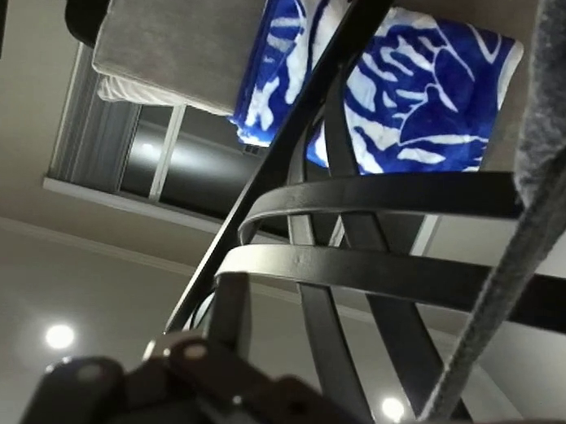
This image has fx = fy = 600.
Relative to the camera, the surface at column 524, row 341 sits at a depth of 4.0 m.
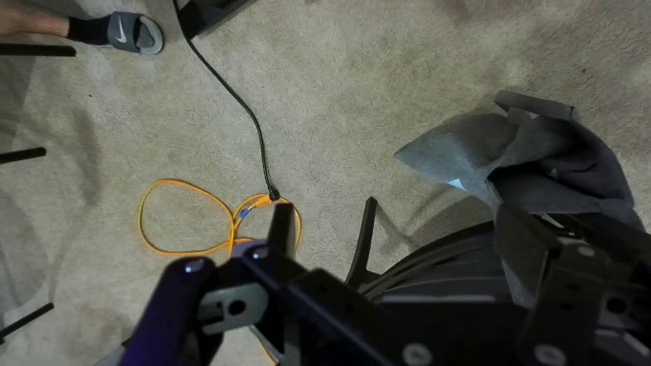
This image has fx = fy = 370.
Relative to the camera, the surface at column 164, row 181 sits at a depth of 1.3 m.
